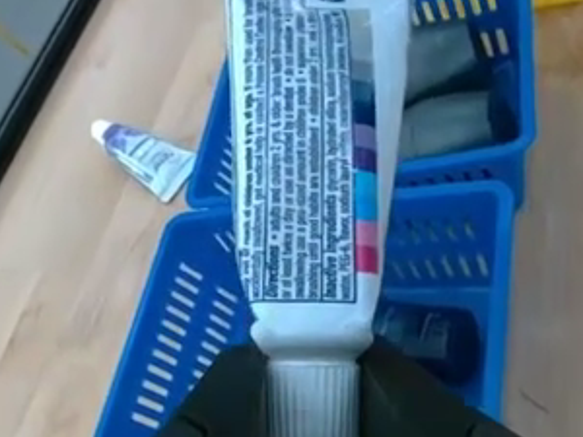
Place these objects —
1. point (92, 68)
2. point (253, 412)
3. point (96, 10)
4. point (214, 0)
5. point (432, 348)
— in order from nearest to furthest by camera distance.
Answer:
1. point (253, 412)
2. point (432, 348)
3. point (214, 0)
4. point (92, 68)
5. point (96, 10)

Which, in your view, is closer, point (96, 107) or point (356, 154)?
point (356, 154)

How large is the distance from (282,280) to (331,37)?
0.042 meters

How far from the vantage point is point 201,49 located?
1.530 ft

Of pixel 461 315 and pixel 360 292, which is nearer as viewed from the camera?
pixel 360 292

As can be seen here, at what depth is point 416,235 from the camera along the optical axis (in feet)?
0.811

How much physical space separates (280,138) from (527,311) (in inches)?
7.20

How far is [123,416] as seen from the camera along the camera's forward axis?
0.810 ft

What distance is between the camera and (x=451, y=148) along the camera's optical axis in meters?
0.257

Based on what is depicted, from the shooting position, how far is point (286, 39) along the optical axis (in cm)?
10.4

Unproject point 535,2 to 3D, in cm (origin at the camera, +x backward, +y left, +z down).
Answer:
(-31.8, -11.8, -10.5)

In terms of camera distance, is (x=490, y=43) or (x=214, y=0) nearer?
(x=490, y=43)

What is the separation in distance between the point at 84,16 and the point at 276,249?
57.4 cm

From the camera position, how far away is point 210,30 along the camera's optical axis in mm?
475

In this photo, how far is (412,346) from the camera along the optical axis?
229 mm

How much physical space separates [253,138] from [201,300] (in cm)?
20.2

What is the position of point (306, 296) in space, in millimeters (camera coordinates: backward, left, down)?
(-89, -2, 11)

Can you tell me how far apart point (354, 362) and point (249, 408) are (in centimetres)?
2.3

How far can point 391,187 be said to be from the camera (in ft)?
0.326

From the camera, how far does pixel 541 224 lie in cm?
26.4

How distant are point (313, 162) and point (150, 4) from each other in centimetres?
49.9

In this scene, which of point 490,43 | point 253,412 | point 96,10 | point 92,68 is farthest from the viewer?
point 96,10

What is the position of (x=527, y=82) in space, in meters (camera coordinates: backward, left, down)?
(-0.231, -0.083, -0.048)
